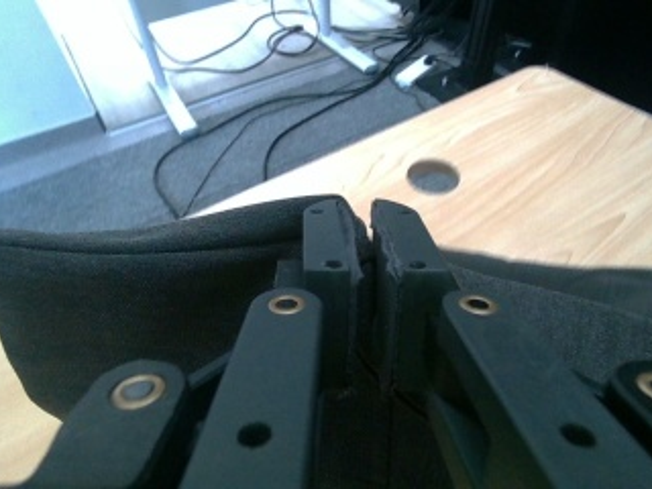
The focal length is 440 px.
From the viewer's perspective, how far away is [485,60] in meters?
1.490

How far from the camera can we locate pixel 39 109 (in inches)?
60.38

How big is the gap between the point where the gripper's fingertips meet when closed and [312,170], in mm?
331

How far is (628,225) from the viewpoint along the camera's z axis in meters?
0.369

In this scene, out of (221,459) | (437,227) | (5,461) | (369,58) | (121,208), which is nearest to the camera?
(221,459)

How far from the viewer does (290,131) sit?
158.7 centimetres

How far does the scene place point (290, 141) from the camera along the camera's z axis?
1549 mm

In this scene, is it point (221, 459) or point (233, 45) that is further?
point (233, 45)

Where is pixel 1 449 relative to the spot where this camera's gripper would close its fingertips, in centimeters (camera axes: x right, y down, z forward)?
(-21.6, 12.3, 16.4)

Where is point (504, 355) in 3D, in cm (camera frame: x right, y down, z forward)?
(2.5, 1.6, 6.2)

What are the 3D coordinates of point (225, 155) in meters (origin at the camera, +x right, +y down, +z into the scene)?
(-0.345, -0.304, 1.508)

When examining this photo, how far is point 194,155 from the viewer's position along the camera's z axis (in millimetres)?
1515

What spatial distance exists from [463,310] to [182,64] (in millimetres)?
2106

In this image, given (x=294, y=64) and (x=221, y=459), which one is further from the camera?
(x=294, y=64)

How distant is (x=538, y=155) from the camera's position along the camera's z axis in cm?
43.2

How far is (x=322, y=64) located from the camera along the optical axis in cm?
188.7

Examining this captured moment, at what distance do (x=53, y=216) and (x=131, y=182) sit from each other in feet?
0.820

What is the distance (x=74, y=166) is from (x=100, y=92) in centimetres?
42.5

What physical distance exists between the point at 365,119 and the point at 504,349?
1.627 m

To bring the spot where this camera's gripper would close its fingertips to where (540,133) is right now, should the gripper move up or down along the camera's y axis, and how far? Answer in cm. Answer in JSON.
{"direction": "up", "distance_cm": 12.2}

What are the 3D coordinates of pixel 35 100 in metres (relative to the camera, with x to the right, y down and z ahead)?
(-1.004, -0.498, 1.512)

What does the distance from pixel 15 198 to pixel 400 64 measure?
1.524m

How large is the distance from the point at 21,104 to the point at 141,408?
72.05 inches

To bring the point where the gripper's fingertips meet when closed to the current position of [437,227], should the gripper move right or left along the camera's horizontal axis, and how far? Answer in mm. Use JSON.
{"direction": "right", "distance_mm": 84}

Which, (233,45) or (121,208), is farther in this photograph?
(233,45)

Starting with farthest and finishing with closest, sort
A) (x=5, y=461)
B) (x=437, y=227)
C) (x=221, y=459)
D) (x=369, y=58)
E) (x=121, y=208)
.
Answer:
(x=369, y=58) > (x=121, y=208) > (x=437, y=227) > (x=5, y=461) > (x=221, y=459)

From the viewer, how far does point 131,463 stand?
4.8 cm
